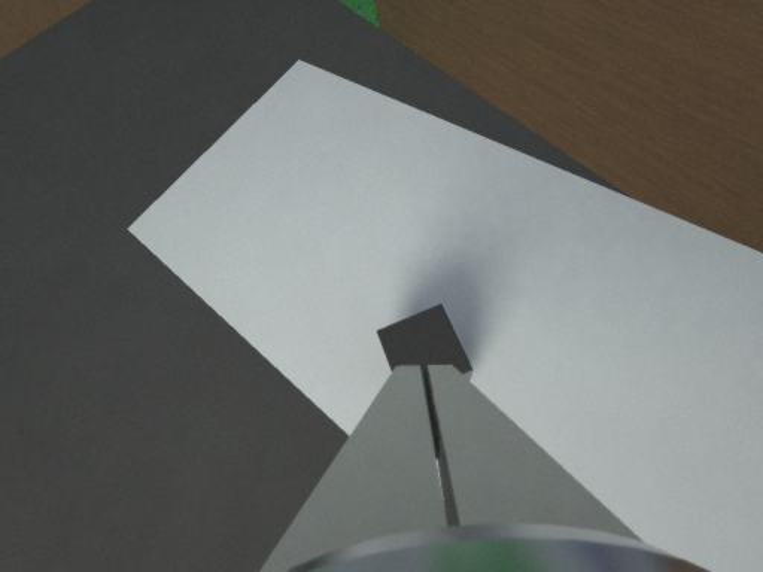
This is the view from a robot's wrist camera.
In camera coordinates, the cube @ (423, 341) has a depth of 17.2 centimetres.
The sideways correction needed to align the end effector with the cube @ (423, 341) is 0.9 centimetres to the right.
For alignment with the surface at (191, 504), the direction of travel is left.
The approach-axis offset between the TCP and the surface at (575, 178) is 15.7 centimetres.
